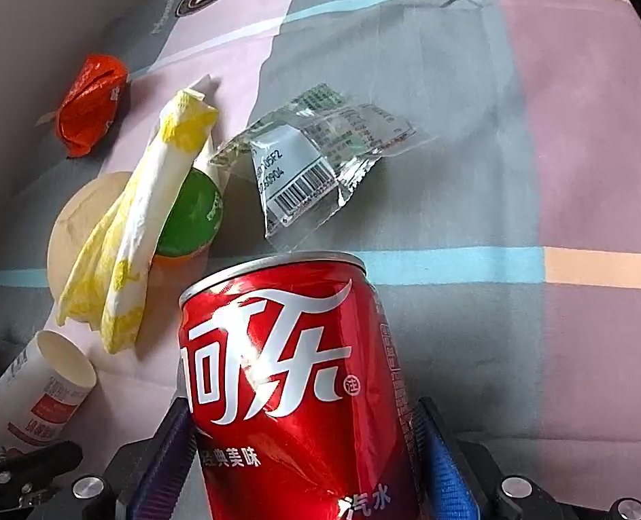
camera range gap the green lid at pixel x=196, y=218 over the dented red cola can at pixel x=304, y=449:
10cm.
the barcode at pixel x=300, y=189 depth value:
17cm.
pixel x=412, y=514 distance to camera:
8cm.
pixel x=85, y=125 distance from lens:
28cm.
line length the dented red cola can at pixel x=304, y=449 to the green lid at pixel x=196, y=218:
12cm.
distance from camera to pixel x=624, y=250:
14cm.
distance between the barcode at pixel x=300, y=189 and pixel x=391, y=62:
11cm.
